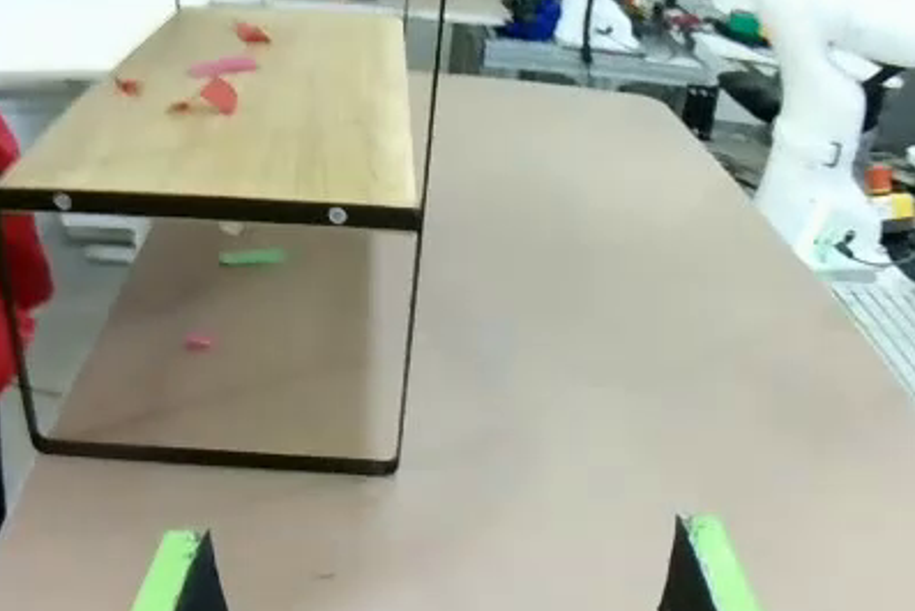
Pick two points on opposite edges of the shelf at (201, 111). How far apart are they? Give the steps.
True span ≈ 19.8 cm
Opposite edges: (71, 105), (412, 121)
Span in pixels = √((412 - 71)² + (121 - 105)²) = 341 px
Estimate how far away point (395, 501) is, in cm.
43.7
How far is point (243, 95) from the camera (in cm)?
48.0
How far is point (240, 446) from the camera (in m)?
0.463
